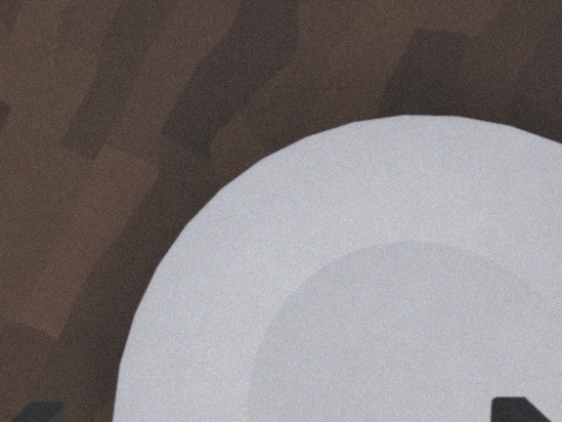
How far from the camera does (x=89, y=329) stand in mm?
218

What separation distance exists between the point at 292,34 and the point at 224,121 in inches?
2.42

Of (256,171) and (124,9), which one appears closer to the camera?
(256,171)

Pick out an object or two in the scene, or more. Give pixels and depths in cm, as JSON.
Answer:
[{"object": "plate", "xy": [373, 294], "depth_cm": 20.1}]

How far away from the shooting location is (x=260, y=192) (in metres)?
0.202

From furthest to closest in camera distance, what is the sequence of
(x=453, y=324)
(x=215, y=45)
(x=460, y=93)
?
(x=215, y=45) > (x=460, y=93) > (x=453, y=324)

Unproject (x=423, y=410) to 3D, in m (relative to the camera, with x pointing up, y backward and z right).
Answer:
(-0.089, -0.190, 0.064)

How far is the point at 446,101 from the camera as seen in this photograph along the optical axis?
0.218 metres

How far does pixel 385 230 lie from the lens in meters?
0.204

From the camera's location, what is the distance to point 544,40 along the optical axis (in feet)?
0.715

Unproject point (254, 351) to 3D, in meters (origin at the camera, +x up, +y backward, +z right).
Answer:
(-0.067, -0.203, -0.013)

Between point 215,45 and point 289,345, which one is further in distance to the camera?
point 215,45

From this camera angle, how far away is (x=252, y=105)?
0.754 feet

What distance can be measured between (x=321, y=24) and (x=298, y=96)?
43 millimetres

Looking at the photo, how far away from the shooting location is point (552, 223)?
0.624ft

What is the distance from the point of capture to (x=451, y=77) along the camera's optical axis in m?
0.220

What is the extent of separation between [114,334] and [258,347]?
0.075m

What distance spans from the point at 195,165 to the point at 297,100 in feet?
0.212
